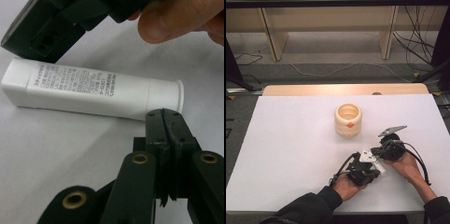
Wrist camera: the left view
The distance of the surface at [39, 171] from the white plastic tube located at [92, 91] is about 48mm.
The surface at [35, 59] and the surface at [13, 116] sit about 34mm from each other.
Of the surface at [13, 116] and the surface at [195, 43], the one in front from the camera's view is the surface at [13, 116].
Of the two, the surface at [39, 171] and the surface at [209, 43], the farther is the surface at [209, 43].
Of the surface at [29, 212] and the surface at [202, 137], the lower depth value goes to the surface at [29, 212].
The estimated distance from the surface at [209, 43] to the surface at [202, 137] is 94mm.
The straight-line distance between the surface at [195, 43] and the surface at [29, 212] is 167mm.
In this image, the depth of the white plastic tube located at [92, 91] is roughly 111mm.
